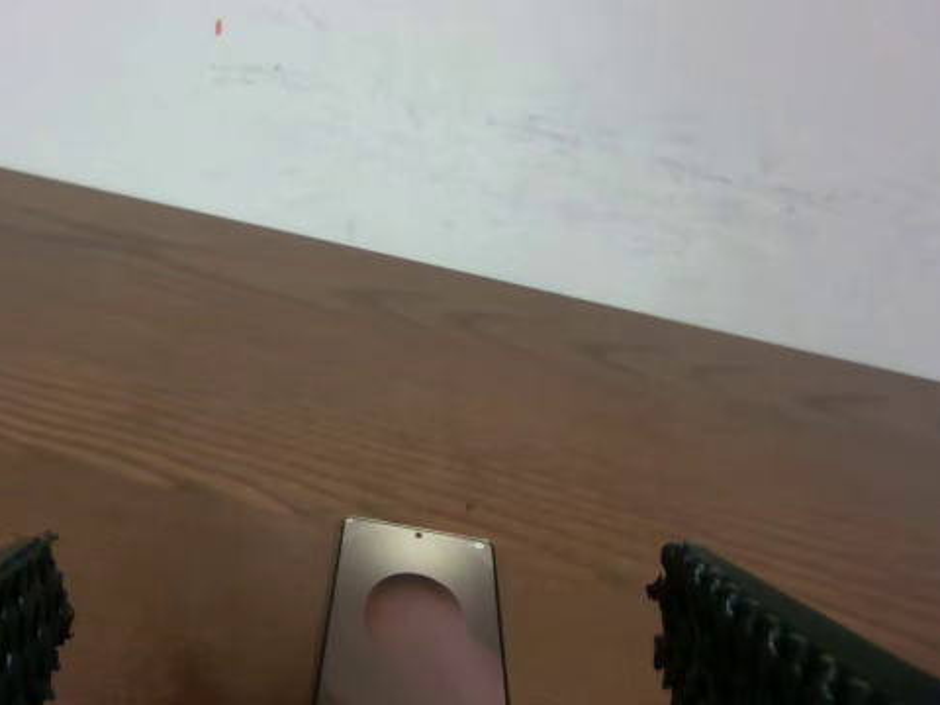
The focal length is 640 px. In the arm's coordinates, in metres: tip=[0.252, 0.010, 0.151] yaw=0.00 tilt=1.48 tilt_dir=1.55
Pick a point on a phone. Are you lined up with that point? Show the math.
Phone: at (414, 629)
Going straight down, the gripper lands: below the image
Offset right in the image ≈ 0.049 m
Offset up in the image ≈ 0.107 m
Image right, in the arm's axes = (cos(yaw), sin(yaw)) = (cos(0.00), sin(0.00)) = (1.000, 0.000)
Image up, in the arm's axes = (-sin(yaw), cos(yaw)) = (0.000, 1.000)
Move = offset right × image right + offset up × image up = 0.049 × (1.000, 0.000) + 0.107 × (0.000, 1.000) = (0.049, 0.107) m
Target = tip + move = (0.252, 0.010) + (0.049, 0.107) = (0.301, 0.117) m
Length of the move = √(0.049² + 0.107²) = 0.118 m
Lined up (within 0.02 m)? 0.118 ≥ 0.02, so no
